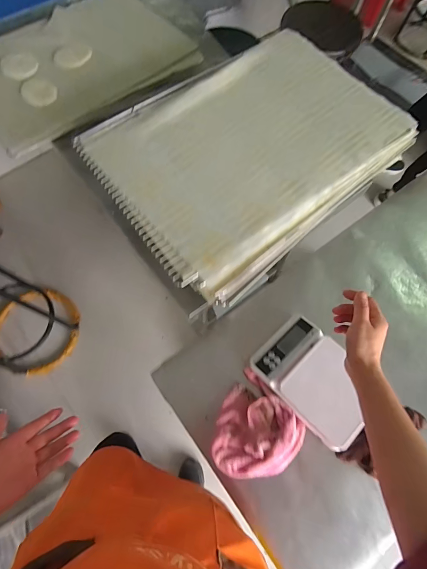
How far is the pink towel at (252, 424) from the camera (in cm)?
57.6
